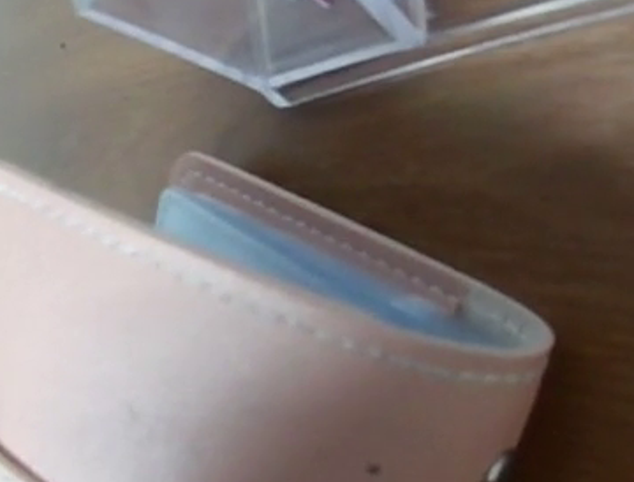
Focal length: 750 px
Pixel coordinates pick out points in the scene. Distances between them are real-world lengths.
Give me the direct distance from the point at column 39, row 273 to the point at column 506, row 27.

~6.4 centimeters

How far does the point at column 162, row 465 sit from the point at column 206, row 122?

~7.4 centimeters

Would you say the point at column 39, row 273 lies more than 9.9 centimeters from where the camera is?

nope

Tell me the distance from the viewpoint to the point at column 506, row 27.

~9.0 centimeters

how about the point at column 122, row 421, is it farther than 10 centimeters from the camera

nope

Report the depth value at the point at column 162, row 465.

~7.7 centimeters

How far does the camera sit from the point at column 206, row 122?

~13.5 centimeters

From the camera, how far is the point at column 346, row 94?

~11.0 centimeters

